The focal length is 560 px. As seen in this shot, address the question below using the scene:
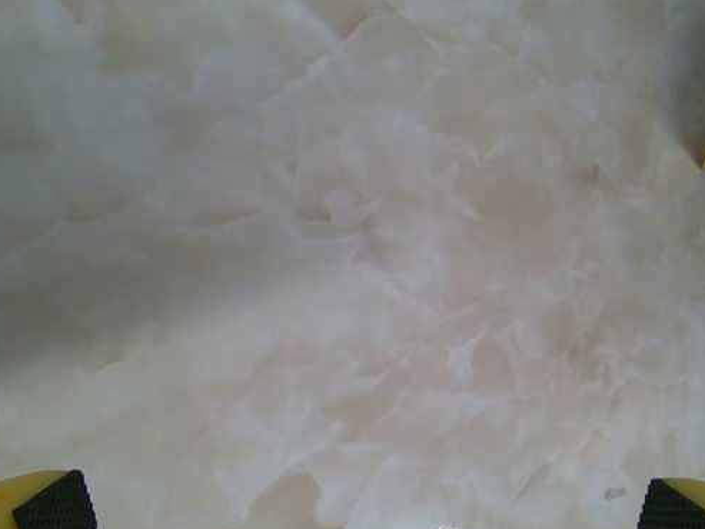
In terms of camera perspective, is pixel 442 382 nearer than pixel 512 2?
Yes

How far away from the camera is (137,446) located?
168 millimetres

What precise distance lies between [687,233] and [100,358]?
0.988ft

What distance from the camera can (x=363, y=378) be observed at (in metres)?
0.206

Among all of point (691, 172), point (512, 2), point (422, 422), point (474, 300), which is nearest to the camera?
point (422, 422)

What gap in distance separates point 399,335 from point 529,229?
3.39 inches

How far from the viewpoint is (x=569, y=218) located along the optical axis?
26.9 cm

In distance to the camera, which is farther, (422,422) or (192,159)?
(422,422)

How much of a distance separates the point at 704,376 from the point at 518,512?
5.75 inches

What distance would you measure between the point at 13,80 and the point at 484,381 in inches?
7.71

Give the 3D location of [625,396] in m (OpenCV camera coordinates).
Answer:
(0.132, 0.064, 0.266)

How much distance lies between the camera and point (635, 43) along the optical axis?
1.038 feet

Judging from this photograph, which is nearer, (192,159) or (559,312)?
(192,159)

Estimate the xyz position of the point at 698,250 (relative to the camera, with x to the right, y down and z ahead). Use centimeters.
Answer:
(19.4, -0.8, 31.1)

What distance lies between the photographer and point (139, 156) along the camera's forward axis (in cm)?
18.5

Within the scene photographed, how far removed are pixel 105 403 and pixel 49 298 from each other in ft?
0.116

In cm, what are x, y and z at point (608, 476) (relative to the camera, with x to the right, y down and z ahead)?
(11.9, 9.8, 25.2)

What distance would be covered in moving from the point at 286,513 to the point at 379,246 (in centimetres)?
10.2

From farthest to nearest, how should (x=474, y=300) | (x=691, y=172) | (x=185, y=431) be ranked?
(x=691, y=172) > (x=474, y=300) > (x=185, y=431)

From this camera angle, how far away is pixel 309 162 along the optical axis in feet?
0.695

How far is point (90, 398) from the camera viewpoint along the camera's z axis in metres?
0.165

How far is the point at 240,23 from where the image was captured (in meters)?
0.209

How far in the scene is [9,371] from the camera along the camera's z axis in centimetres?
15.8
